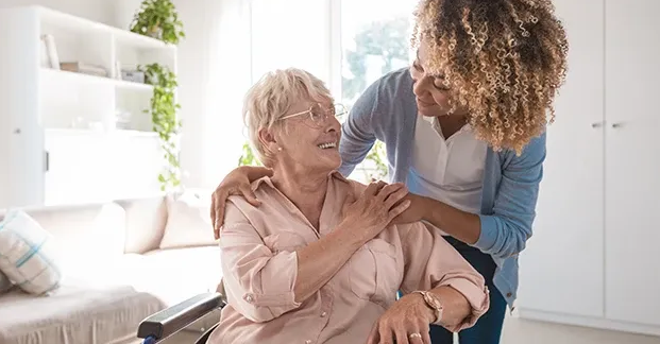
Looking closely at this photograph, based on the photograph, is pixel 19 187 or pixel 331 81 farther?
pixel 331 81

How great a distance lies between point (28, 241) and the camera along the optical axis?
8.66ft

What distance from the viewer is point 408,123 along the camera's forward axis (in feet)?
4.97

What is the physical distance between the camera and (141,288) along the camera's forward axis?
9.31 feet

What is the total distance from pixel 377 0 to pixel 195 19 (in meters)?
1.56

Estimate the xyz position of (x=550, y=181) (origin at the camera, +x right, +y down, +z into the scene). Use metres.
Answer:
(1.30, 0.05, 3.68)

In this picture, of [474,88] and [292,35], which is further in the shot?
[292,35]

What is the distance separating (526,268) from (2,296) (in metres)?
2.82

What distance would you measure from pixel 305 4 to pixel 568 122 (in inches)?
92.1

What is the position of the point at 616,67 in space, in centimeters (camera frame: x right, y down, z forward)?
(161, -59, 349)

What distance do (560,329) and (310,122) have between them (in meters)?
2.82

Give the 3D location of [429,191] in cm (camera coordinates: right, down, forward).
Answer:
(26, 5, 160)

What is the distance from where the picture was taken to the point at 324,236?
1272 millimetres

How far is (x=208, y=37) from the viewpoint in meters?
5.14

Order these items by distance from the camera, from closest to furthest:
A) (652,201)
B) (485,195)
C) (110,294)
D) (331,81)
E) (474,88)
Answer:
(474,88), (485,195), (110,294), (652,201), (331,81)

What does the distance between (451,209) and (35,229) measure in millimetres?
2082

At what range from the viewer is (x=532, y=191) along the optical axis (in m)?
1.46

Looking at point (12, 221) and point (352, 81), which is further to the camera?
point (352, 81)

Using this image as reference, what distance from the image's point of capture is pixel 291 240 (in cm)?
132

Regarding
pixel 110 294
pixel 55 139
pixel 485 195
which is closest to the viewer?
pixel 485 195

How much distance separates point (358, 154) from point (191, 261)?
2.01m

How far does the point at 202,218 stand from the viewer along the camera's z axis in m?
3.94

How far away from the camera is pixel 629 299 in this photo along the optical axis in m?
3.49
